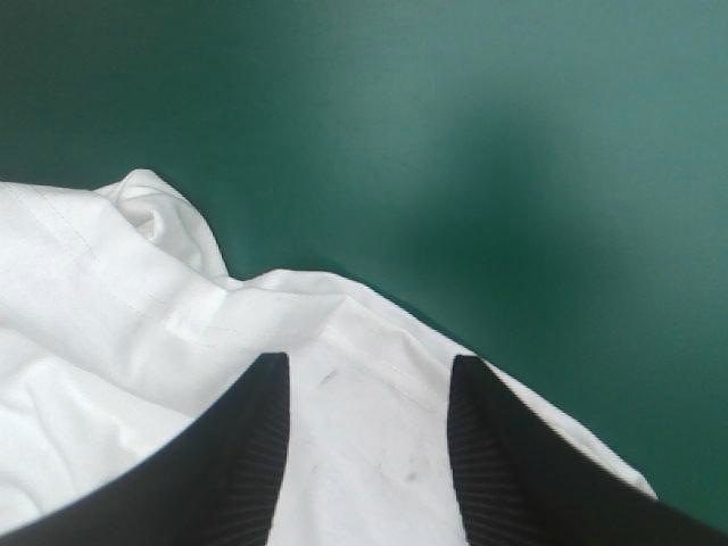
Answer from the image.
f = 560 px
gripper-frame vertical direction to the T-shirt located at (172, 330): down
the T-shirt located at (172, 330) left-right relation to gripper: left
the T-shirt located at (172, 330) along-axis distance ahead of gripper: 8 centimeters
